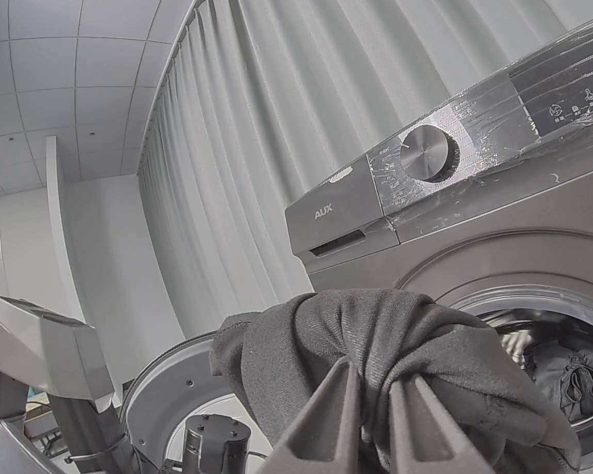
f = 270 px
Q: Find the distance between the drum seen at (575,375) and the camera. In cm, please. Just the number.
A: 25.1
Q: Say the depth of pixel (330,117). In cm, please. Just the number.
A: 99.4
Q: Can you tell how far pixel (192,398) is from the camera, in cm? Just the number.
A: 34.1
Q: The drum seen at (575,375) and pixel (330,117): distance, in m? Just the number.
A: 1.067
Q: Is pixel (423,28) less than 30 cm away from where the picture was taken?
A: Nope
